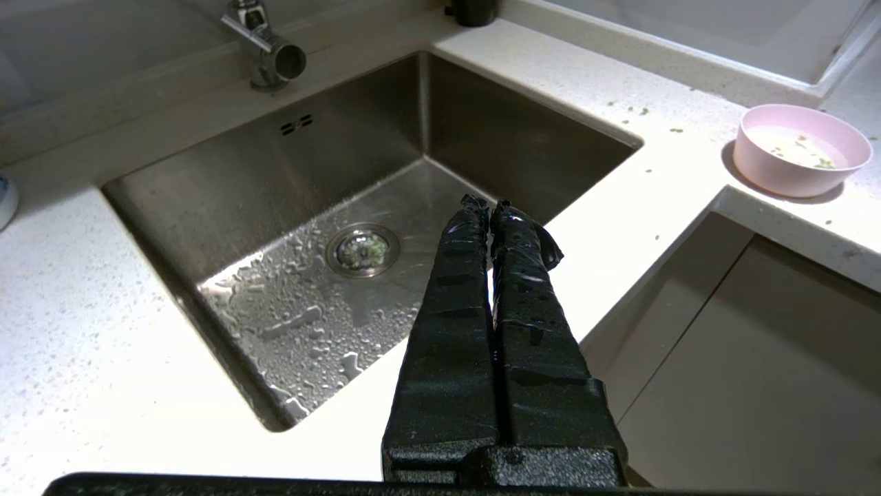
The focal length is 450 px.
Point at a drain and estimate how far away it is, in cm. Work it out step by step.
Pixel: (362, 246)
Endpoints: (327, 250), (399, 250)
Size in pixels = 399 - 327 = 72 px
True size ≈ 11.6 cm
Depth = focal length · true size / size in pixels = 450 · 11.6 / 72 = 72.5 cm
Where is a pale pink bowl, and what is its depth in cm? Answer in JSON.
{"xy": [790, 180], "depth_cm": 45.3}
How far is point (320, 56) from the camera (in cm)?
70.4
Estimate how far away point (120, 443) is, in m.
0.30
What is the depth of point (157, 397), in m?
0.32
